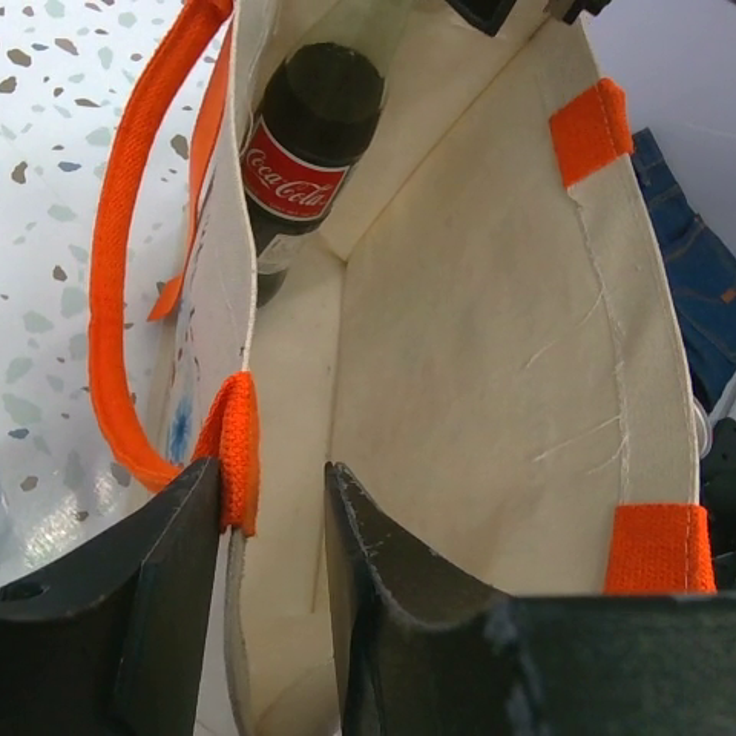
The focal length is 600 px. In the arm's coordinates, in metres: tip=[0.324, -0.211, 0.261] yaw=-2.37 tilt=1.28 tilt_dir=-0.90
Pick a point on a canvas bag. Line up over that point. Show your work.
Canvas bag: pixel (469, 336)
Spot straight below the gripper: (157, 573)
Error right in the picture ≈ 0.137 m
Error up in the picture ≈ 0.111 m
Picture right, in the arm's axes = (cos(yaw), sin(yaw)) = (cos(-2.37), sin(-2.37)) = (-0.717, -0.697)
Picture up, in the arm's axes = (-sin(yaw), cos(yaw)) = (0.697, -0.717)
Move = error right × picture right + error up × picture up = 0.137 × (-0.717, -0.697) + 0.111 × (0.697, -0.717) = (-0.021, -0.175) m
New position = tip + move = (0.324, -0.211) + (-0.021, -0.175) = (0.303, -0.386) m
Distance to move = √((-0.021)² + (-0.175)²) = 0.176 m
Lined up to begin with (within 0.02 m)? 0.176 ≥ 0.02, so no
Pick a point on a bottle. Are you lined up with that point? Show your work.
Bottle: pixel (316, 118)
Spot straight below the gripper: (157, 573)
Error right in the picture ≈ 0.033 m
Error up in the picture ≈ 0.183 m
Picture right, in the arm's axes = (cos(yaw), sin(yaw)) = (cos(-2.37), sin(-2.37)) = (-0.717, -0.697)
Picture up, in the arm's axes = (-sin(yaw), cos(yaw)) = (0.697, -0.717)
Move = error right × picture right + error up × picture up = 0.033 × (-0.717, -0.697) + 0.183 × (0.697, -0.717) = (0.104, -0.154) m
New position = tip + move = (0.324, -0.211) + (0.104, -0.154) = (0.428, -0.365) m
Distance to move = √(0.104² + (-0.154)²) = 0.186 m
Lined up (within 0.02 m)? 0.186 ≥ 0.02, so no
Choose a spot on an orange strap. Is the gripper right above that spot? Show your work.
Orange strap: pixel (660, 540)
Spot straight below the gripper: (157, 573)
Error right in the picture ≈ 0.142 m
Error up in the picture ≈ -0.009 m, after correcting for the viewing angle (in raw pixels, the point is above the landing spot)
Picture right, in the arm's axes = (cos(yaw), sin(yaw)) = (cos(-2.37), sin(-2.37)) = (-0.717, -0.697)
Picture up, in the arm's axes = (-sin(yaw), cos(yaw)) = (0.697, -0.717)
Move = error right × picture right + error up × picture up = 0.142 × (-0.717, -0.697) + (-0.009) × (0.697, -0.717) = (-0.108, -0.093) m
New position = tip + move = (0.324, -0.211) + (-0.108, -0.093) = (0.216, -0.304) m
Distance to move = √((-0.108)² + (-0.093)²) = 0.143 m
Lined up (within 0.02 m)? 0.143 ≥ 0.02, so no
